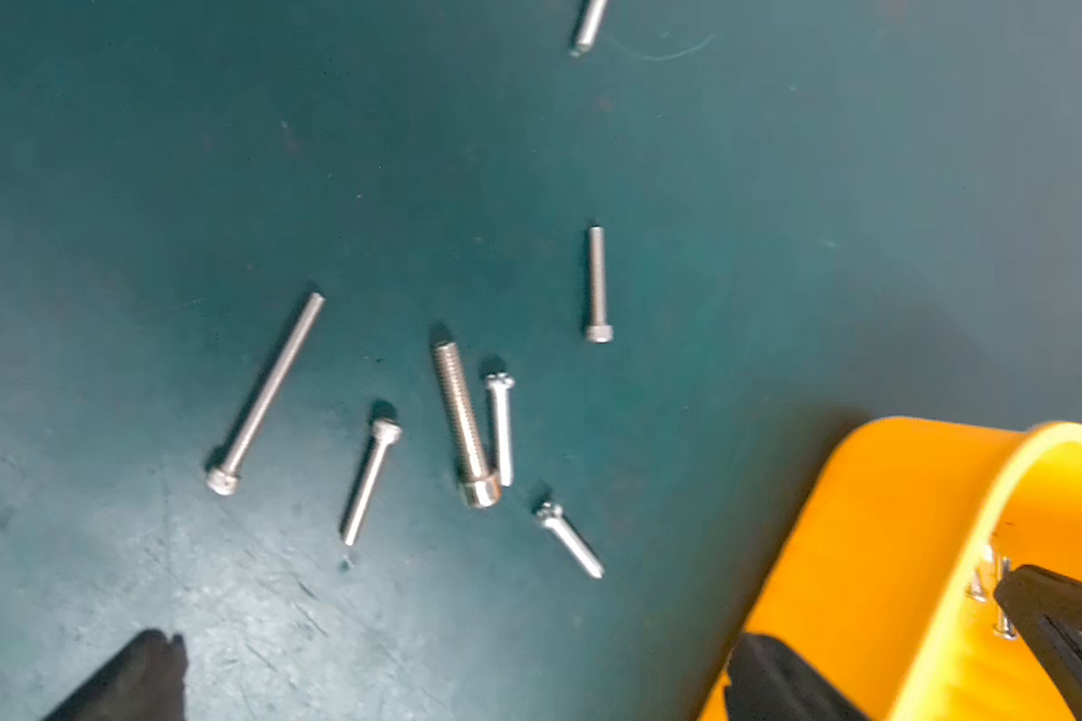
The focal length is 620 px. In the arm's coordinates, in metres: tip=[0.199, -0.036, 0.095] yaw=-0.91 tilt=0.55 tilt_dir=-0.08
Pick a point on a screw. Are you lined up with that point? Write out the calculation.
Screw: pixel (225, 475)
Where the gripper would land: (342, 493)
Error right in the image ≈ -0.031 m
Error up in the image ≈ 0.009 m
Image right, in the arm's axes = (cos(yaw), sin(yaw)) = (cos(-0.91), sin(-0.91)) = (0.614, -0.790)
Image up, in the arm's axes = (-sin(yaw), cos(yaw)) = (0.790, 0.614)
Move = error right * image right + error up * image up = -0.031 * (0.614, -0.790) + 0.009 * (0.790, 0.614) = (-0.012, 0.030) m
Target = tip + move = (0.199, -0.036) + (-0.012, 0.030) = (0.187, -0.006) m
Length of the move = sqrt((-0.012)^2 + 0.030^2) = 0.032 m
Lined up (within 0.02 m)? 0.032 >= 0.02, so no
